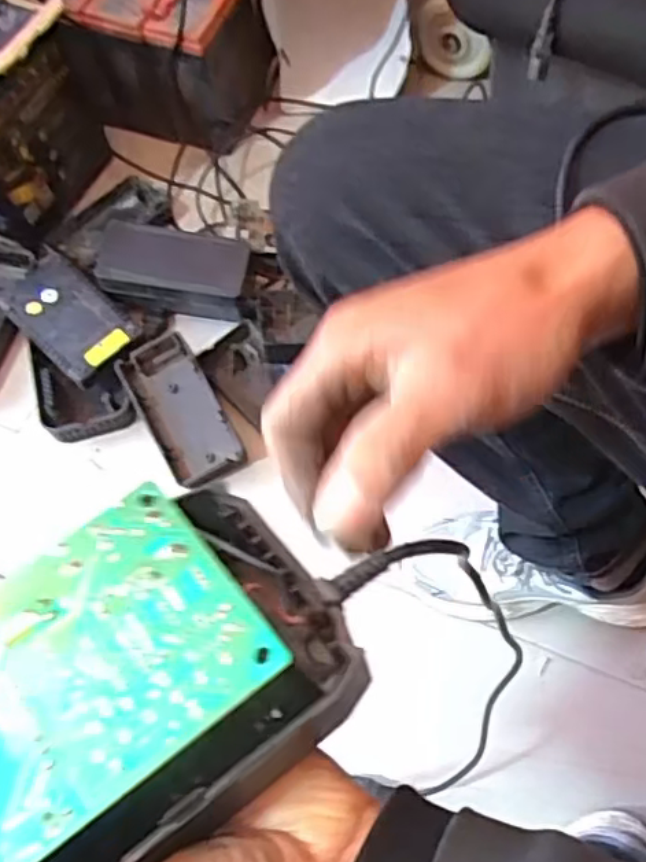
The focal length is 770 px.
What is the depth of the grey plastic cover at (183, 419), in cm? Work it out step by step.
Edge pixels: (146, 342), (219, 478)
Physical size ≈ 17.5 cm
Size in the image = √((219 − 146)² + (478 − 342)²) = 154 px
Depth = focal length × physical size ÷ size in the image = 770 × 17.5 ÷ 154 = 87.5 cm
